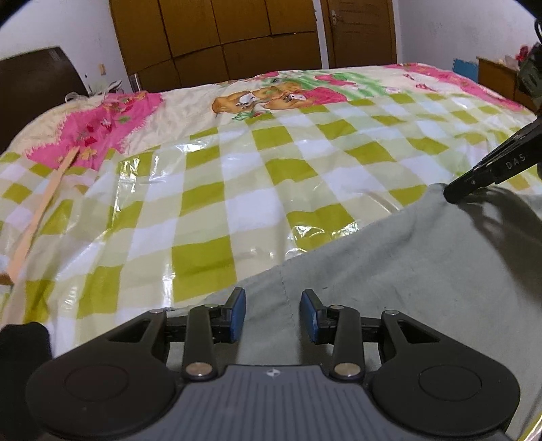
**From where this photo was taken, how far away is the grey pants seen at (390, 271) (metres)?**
0.159 m

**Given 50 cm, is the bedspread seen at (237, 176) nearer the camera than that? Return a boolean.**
True

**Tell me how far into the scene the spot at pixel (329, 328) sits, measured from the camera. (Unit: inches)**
3.9 in

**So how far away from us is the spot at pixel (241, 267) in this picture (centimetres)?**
20.1 cm

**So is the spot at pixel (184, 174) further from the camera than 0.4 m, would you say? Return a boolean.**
False

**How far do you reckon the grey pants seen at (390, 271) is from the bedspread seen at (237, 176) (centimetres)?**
21.6 cm

